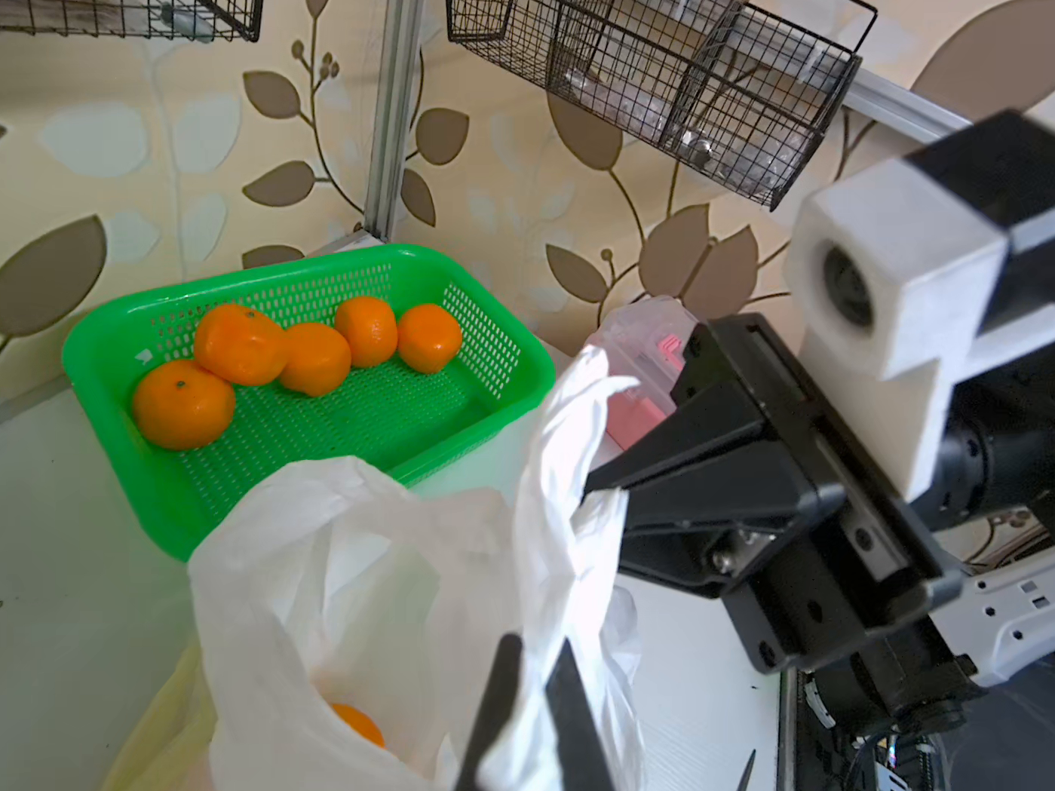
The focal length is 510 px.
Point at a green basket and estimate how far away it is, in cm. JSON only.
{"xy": [409, 421], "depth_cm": 55.3}
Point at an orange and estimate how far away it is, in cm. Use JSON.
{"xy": [182, 405], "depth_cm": 42.3}
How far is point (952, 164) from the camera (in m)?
0.100
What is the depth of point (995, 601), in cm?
36.9
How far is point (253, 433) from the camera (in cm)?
48.1
